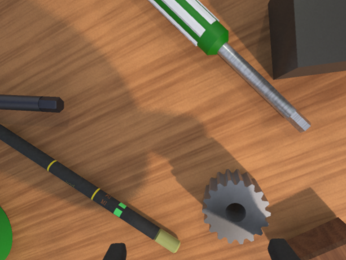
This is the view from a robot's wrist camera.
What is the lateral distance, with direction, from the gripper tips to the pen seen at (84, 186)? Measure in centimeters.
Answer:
left 6.2
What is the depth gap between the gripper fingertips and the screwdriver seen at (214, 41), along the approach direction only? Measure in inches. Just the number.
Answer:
2.0
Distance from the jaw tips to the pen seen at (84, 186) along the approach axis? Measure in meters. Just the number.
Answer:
0.041
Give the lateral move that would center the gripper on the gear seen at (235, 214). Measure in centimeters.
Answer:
right 2.1
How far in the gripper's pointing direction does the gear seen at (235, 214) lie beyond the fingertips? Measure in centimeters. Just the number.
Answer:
1.8
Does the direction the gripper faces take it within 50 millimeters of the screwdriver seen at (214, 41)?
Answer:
No.
